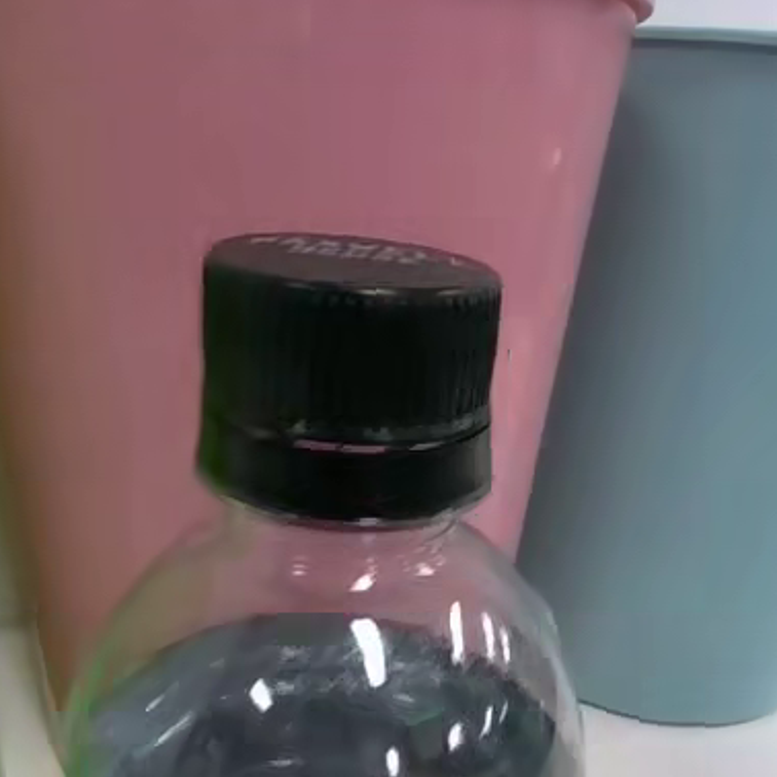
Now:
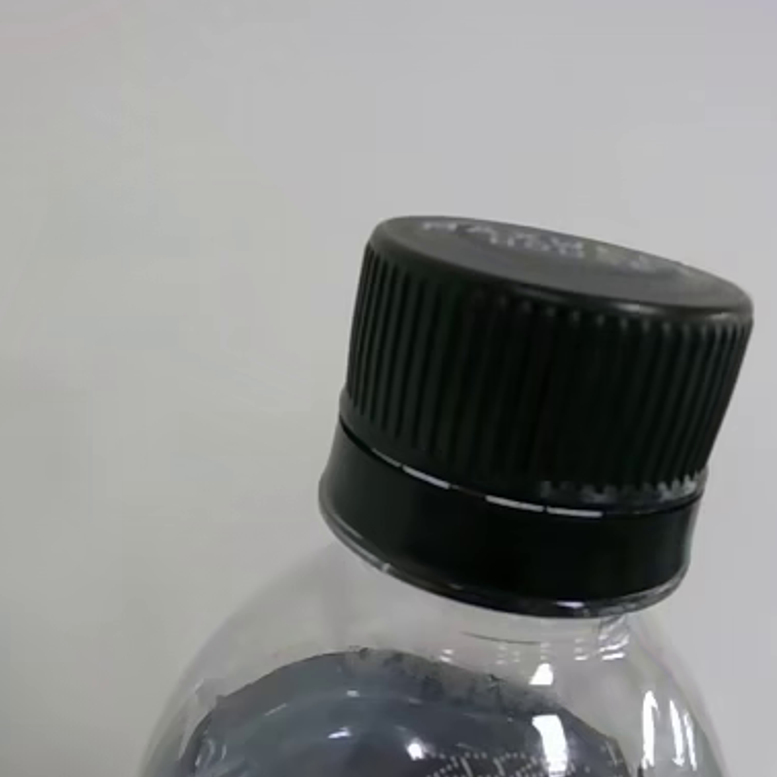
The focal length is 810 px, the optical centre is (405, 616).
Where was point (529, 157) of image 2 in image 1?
out of view
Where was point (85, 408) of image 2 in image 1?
out of view
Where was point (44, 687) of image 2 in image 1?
out of view
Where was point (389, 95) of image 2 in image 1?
out of view
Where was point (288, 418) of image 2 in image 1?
out of view
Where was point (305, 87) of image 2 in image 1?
out of view
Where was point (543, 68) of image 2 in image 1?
out of view
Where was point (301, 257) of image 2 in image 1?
out of view
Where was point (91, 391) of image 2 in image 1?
out of view
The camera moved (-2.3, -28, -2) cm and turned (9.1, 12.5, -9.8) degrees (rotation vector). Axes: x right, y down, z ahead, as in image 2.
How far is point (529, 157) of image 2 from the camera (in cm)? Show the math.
Match in image 1: out of view, so can't triangulate
Depth by eye: about 22.5 cm
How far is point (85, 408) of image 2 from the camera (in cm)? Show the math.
Match in image 1: out of view, so can't triangulate
Depth by eye: about 18.3 cm
